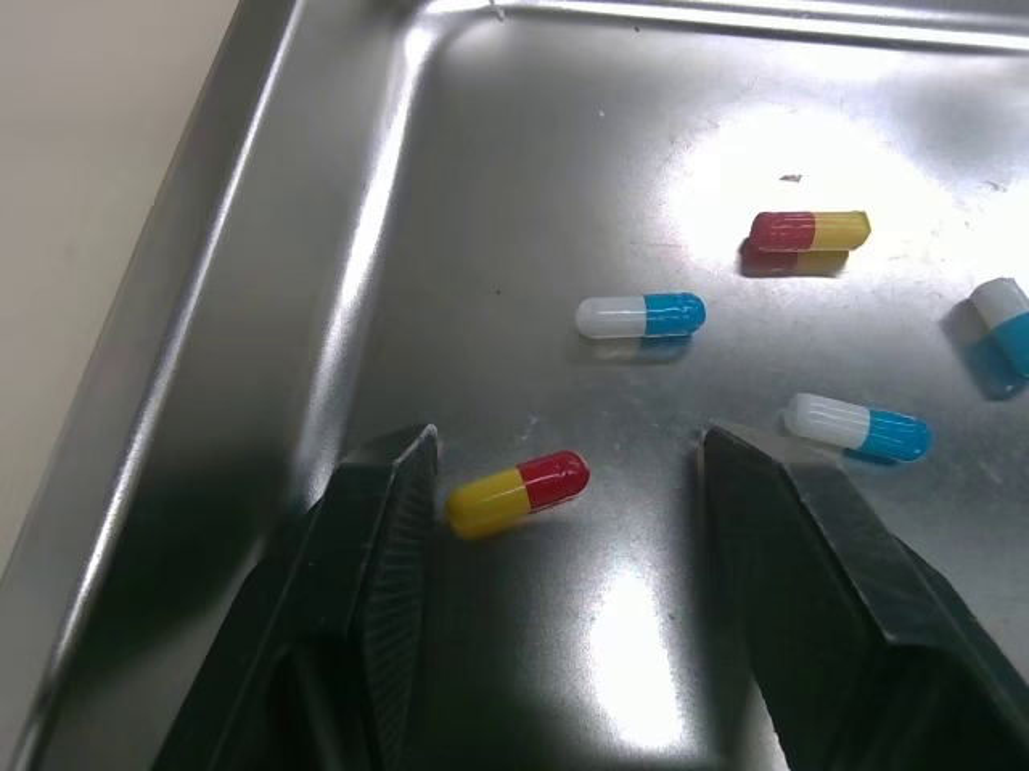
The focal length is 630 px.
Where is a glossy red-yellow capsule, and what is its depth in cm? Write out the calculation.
Location: (491, 505)
Edges: (451, 520), (587, 466)
Apparent size = √((587 - 451)² + (520 - 466)²) = 146 px
Physical size ≈ 2.2 cm
Depth = focal length · physical size / apparent size = 630 · 2.2 / 146 = 9.5 cm
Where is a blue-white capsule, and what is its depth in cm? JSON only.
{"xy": [873, 432], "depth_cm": 9.8}
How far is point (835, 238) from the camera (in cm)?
11.3
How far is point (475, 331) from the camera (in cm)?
11.0
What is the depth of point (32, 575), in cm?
7.2
